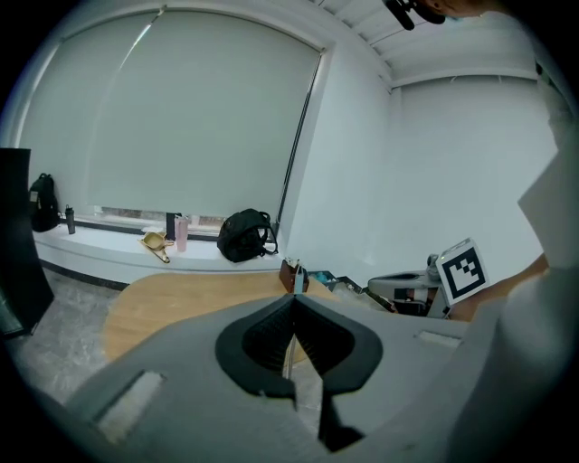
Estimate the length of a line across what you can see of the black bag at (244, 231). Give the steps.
True size ≈ 33.6 cm
Edge pixels: (240, 212), (250, 258)
Size in pixels = √((250 − 240)² + (258 − 212)²) = 47 px
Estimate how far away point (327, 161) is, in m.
1.01
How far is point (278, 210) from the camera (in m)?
1.24
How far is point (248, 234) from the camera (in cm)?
88.0
